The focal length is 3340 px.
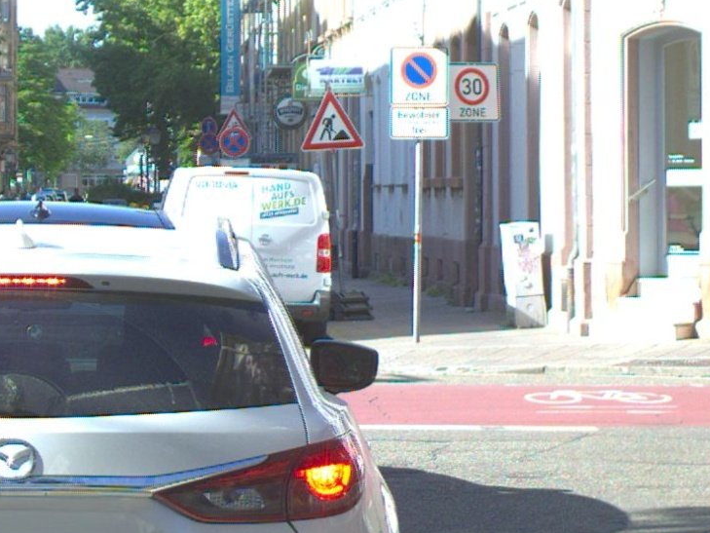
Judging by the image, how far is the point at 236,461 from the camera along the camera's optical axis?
23.9 feet

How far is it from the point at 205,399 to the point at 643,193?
2579 cm

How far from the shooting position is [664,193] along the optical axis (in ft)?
108

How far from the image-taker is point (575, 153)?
36885mm

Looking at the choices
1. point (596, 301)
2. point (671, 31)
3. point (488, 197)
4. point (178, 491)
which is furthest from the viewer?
point (488, 197)

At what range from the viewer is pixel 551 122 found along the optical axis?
38953mm

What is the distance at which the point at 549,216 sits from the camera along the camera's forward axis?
39151 millimetres

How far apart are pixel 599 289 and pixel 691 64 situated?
2.48m

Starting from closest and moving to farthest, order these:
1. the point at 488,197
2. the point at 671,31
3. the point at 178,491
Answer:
the point at 178,491 → the point at 671,31 → the point at 488,197

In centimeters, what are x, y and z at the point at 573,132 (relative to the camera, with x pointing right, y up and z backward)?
(241, 147, -3703)

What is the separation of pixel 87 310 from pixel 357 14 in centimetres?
6512

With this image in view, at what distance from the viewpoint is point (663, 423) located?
69.3 ft

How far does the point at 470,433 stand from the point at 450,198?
102 feet

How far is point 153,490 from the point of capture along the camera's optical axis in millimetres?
7188

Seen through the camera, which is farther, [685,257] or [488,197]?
[488,197]

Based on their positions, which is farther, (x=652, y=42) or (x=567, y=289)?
(x=567, y=289)

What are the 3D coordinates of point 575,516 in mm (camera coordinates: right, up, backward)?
(1031, -1166, -15730)

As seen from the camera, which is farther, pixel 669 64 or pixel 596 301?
pixel 596 301

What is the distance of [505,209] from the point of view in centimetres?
4501

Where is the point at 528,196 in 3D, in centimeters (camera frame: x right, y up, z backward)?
(212, 86, -4117)

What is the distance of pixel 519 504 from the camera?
16207mm

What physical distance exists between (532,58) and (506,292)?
304 centimetres

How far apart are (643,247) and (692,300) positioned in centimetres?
91
